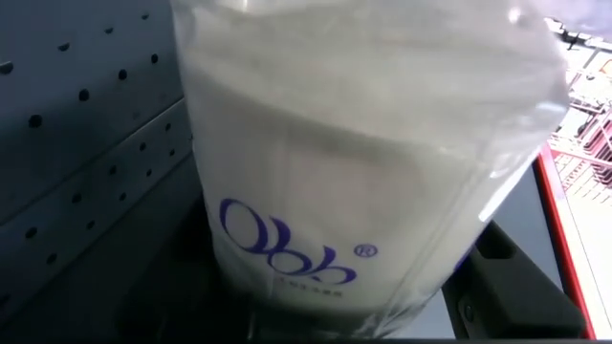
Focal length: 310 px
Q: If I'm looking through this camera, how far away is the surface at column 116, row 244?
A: The depth is 20 cm.
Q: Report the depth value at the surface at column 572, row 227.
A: The surface at column 572, row 227 sits about 24 cm away.
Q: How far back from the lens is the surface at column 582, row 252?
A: Close to 22 cm.
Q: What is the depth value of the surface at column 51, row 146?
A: Depth: 16 cm.
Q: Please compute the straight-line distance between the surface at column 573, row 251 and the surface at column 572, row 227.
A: ~3 cm
